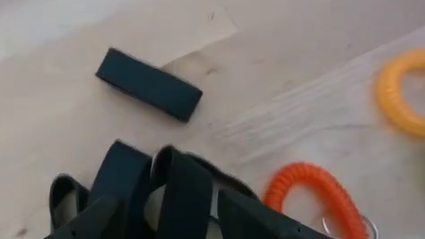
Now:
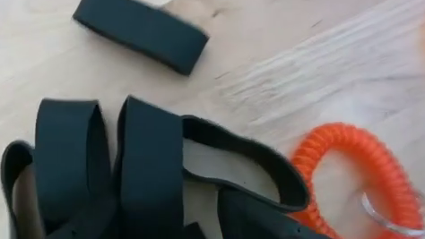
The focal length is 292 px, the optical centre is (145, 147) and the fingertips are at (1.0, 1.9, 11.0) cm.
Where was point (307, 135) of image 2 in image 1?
[278, 171]
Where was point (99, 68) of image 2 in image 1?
[114, 114]
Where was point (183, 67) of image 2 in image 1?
[182, 116]
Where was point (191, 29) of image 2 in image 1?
[190, 86]
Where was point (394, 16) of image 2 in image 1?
[350, 77]
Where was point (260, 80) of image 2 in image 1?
[244, 126]
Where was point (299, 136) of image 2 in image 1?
[273, 172]
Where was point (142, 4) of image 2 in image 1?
[150, 66]
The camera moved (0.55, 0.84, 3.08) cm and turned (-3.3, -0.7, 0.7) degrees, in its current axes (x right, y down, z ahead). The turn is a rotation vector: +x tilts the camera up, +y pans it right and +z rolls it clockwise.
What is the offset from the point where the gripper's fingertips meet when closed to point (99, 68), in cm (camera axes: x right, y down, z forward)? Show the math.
Same point in image 1: (114, 114)
Lens distortion: small
Corrected for the turn = (114, 114) rotated by (3.3, 0.7, -0.7) degrees = (117, 97)
Parallax in y = 97 - 68 = 29 px
Pixels from centre = 97 - 147 = -50 px
Depth = (focal length * move down - pixels from centre * move ahead) / parallax = (292 * 0.84 - (-50) * 3.08) / 29 = (245.28 - (-154)) / 29 = 399.28 / 29 = 13.8 cm
Right of the camera = (x - centre x) * depth / focal length = (99 - 145) * 13.8 / 292 = -2.2 cm
Down from the camera = (y - centre y) * depth / focal length = (68 - 147) * 13.8 / 292 = -3.7 cm
From the fingertips = (right, down, depth) - fingertips = (-2.2, -3.7, 13.8) - (1.0, 1.9, 11.0) = (-3.2, -5.6, 2.8) cm
Between the fingers? no
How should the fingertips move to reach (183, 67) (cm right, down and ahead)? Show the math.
Same point in image 1: (182, 116)
Lens distortion: small
Corrected for the turn = (182, 116) rotated by (3.3, 0.7, -0.7) degrees = (185, 98)
Parallax in y = 98 - 67 = 31 px
Pixels from centre = 98 - 147 = -49 px
Depth = (focal length * move down - pixels from centre * move ahead) / parallax = (292 * 0.84 - (-49) * 3.08) / 31 = (245.28 - (-150.92)) / 31 = 396.2 / 31 = 12.8 cm
Right of the camera = (x - centre x) * depth / focal length = (183 - 145) * 12.8 / 292 = 1.7 cm
Down from the camera = (y - centre y) * depth / focal length = (67 - 147) * 12.8 / 292 = -3.5 cm
From the fingertips = (right, down, depth) - fingertips = (1.7, -3.5, 12.8) - (1.0, 1.9, 11.0) = (0.7, -5.4, 1.8) cm
Between the fingers? no
